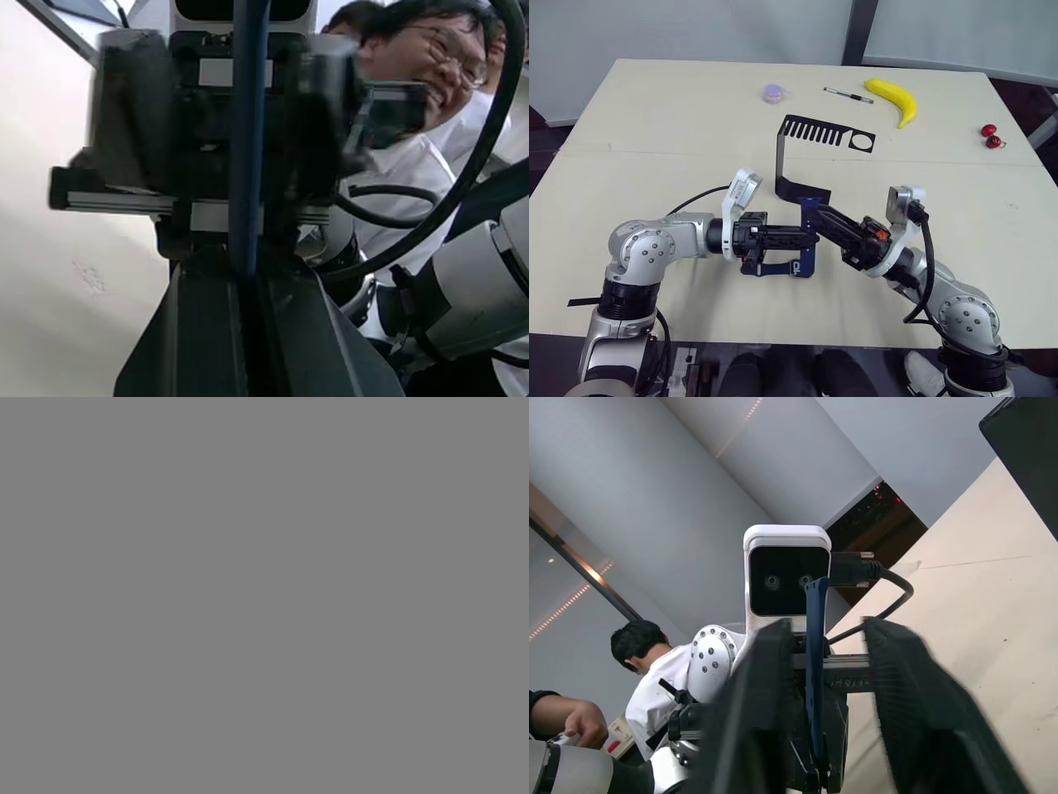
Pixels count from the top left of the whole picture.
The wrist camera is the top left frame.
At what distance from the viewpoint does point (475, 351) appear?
0.346 m

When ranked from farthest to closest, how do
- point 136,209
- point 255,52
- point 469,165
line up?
point 469,165 → point 136,209 → point 255,52

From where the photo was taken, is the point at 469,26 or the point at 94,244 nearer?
the point at 94,244

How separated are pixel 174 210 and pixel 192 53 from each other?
0.150 feet

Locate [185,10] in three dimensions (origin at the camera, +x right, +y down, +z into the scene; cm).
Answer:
(-2.4, -5.8, 16.9)

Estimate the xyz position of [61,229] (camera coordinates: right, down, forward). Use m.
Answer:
(-0.131, 0.020, 0.346)

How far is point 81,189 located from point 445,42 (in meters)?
0.894

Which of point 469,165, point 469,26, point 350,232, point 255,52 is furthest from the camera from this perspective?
point 469,26

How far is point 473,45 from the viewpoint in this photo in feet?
3.120

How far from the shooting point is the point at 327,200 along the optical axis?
0.381ft

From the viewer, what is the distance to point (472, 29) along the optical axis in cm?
95.3

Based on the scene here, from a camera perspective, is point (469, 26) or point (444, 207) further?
point (469, 26)

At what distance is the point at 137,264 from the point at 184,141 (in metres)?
0.284

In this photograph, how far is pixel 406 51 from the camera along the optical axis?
3.089ft

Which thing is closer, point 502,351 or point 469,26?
point 502,351

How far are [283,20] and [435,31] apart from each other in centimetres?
84.7

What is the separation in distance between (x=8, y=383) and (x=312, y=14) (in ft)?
0.629

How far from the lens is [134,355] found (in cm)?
6.8

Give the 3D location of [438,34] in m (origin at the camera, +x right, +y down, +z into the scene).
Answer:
(0.280, -0.267, 0.942)

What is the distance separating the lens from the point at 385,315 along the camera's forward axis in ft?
1.188

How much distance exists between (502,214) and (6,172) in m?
0.304

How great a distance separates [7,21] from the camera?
0.545m

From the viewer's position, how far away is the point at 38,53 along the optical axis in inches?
21.82
